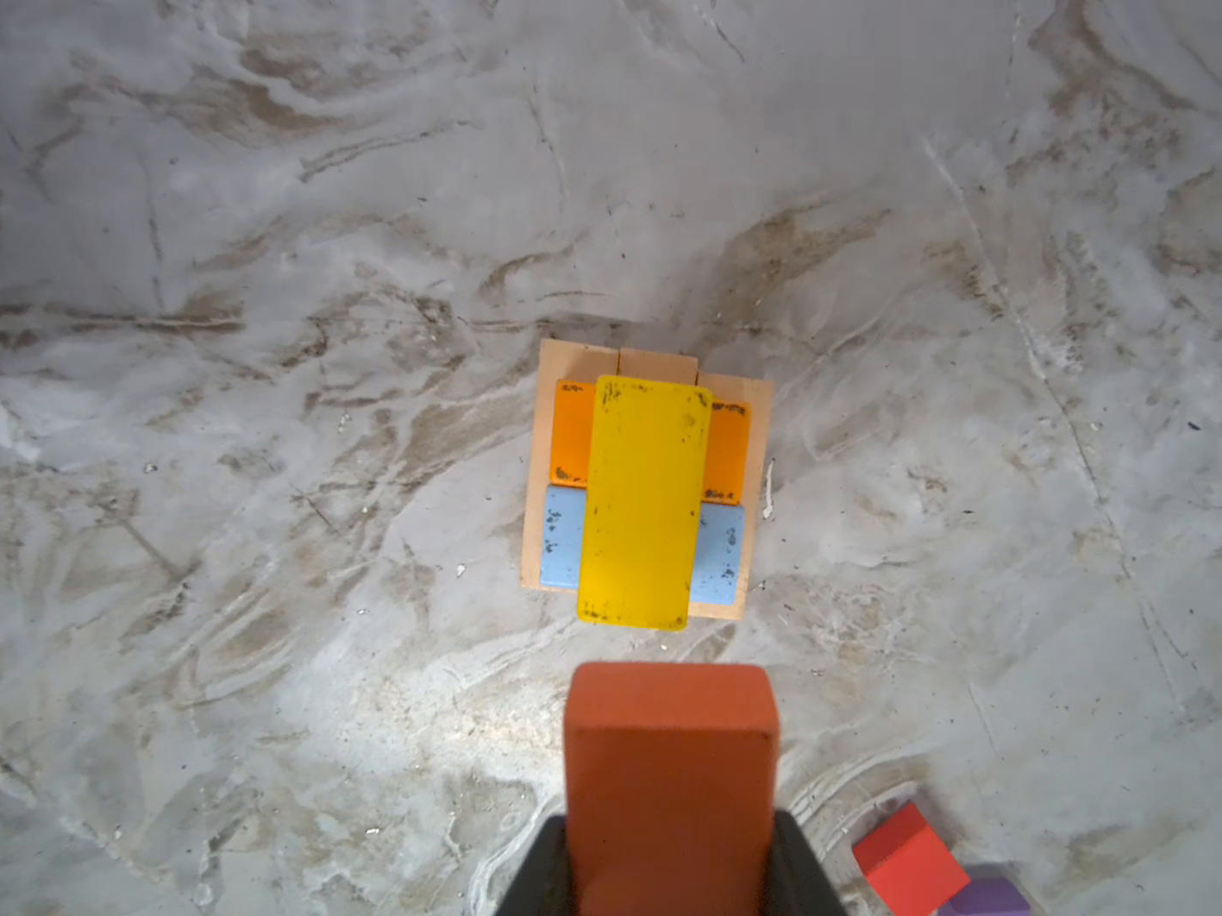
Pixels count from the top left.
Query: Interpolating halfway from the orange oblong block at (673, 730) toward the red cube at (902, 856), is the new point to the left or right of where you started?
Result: right
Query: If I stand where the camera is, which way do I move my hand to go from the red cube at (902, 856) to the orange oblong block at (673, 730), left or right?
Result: left
